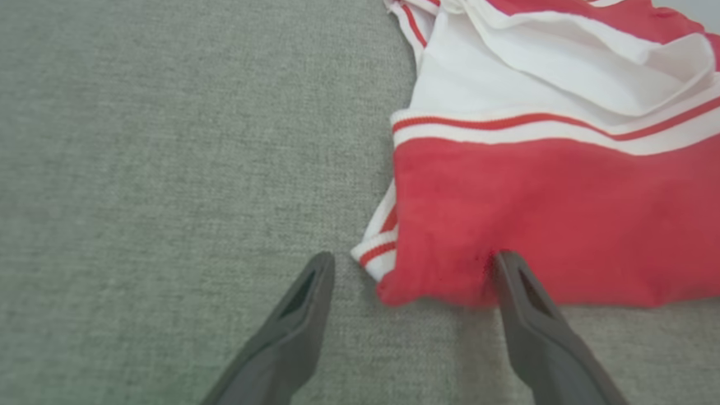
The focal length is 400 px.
Is the gap between the camera and pixel (356,151) smaller than 10 inches?
a) Yes
b) No
Answer: a)
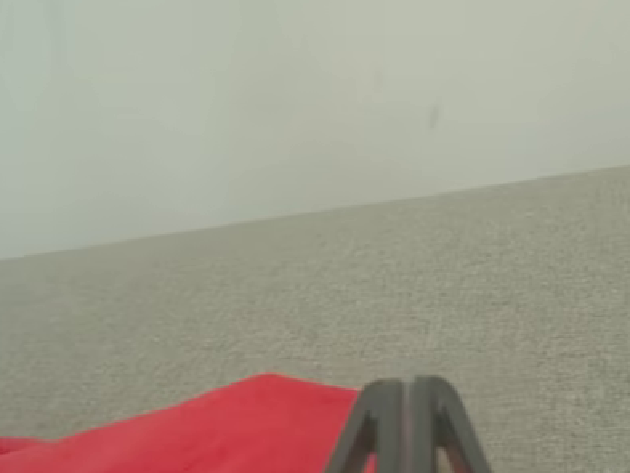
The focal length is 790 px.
Is the gap between the camera and pixel (568,393) smaller than 18 inches?
a) No
b) Yes
Answer: b)
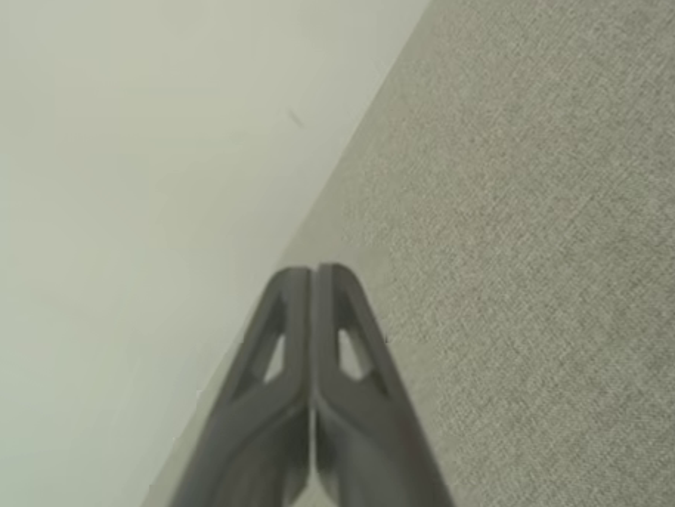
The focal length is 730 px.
Is the gap between the camera and pixel (180,170) smaller than 15 inches?
a) Yes
b) No
Answer: b)
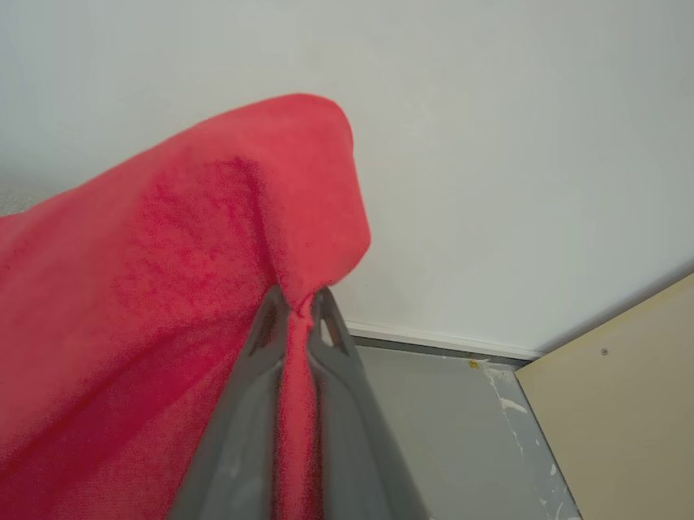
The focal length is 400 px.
Is the gap between the camera and pixel (38,86) smaller than 20 inches?
a) Yes
b) No
Answer: a)
